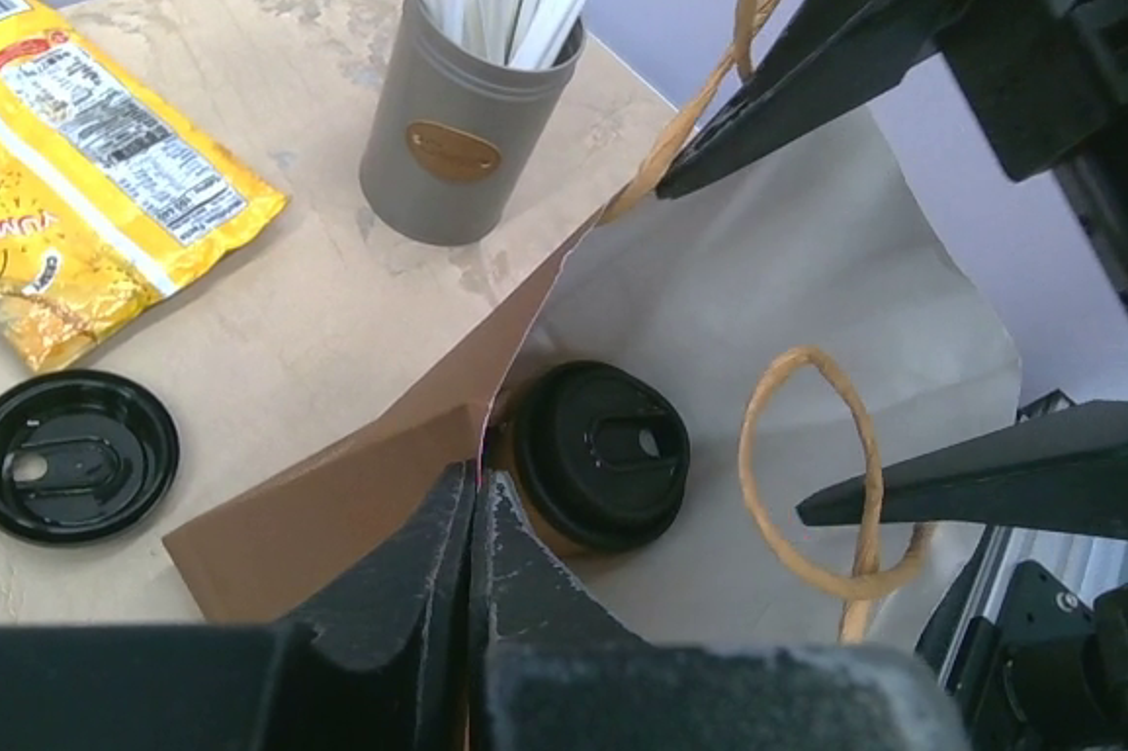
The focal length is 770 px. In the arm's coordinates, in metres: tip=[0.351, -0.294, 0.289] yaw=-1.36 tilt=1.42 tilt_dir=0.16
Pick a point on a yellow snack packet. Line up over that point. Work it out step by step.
Yellow snack packet: at (47, 186)
Spot straight below the gripper: (325, 698)
Offset right in the picture ≈ -0.187 m
Offset up in the picture ≈ 0.246 m
Picture right, in the arm's axes = (cos(yaw), sin(yaw)) = (cos(-1.36), sin(-1.36)) = (0.209, -0.978)
Picture up, in the arm's axes = (-sin(yaw), cos(yaw)) = (0.978, 0.209)
Move = offset right * picture right + offset up * picture up = -0.187 * (0.209, -0.978) + 0.246 * (0.978, 0.209) = (0.202, 0.234) m
Target = tip + move = (0.351, -0.294) + (0.202, 0.234) = (0.553, -0.060) m
Distance to move = sqrt(0.202^2 + 0.234^2) = 0.309 m
Lined up before the move (within 0.02 m)? 0.309 >= 0.02, so no
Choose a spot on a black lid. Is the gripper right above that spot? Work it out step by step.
Black lid: at (73, 454)
Spot straight below the gripper: (325, 698)
Offset right in the picture ≈ -0.137 m
Offset up in the picture ≈ 0.103 m
Picture right, in the arm's axes = (cos(yaw), sin(yaw)) = (cos(-1.36), sin(-1.36)) = (0.209, -0.978)
Picture up, in the arm's axes = (-sin(yaw), cos(yaw)) = (0.978, 0.209)
Move = offset right * picture right + offset up * picture up = -0.137 * (0.209, -0.978) + 0.103 * (0.978, 0.209) = (0.072, 0.156) m
Target = tip + move = (0.351, -0.294) + (0.072, 0.156) = (0.423, -0.138) m
Distance to move = sqrt(0.072^2 + 0.156^2) = 0.172 m
Lined up (within 0.02 m)? 0.172 >= 0.02, so no
